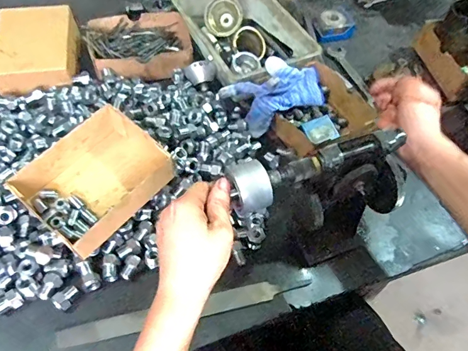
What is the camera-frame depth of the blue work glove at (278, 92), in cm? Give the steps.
Opposite edges: (218, 93), (324, 103)
True size across the line of sight ≈ 16.4 cm
Size in the image = √((324 − 218)² + (103 − 93)²) = 106 px
Focal length ≈ 390 px
Depth = focal length × true size ÷ size in the image = 390 × 16.4 ÷ 106 = 60.3 cm
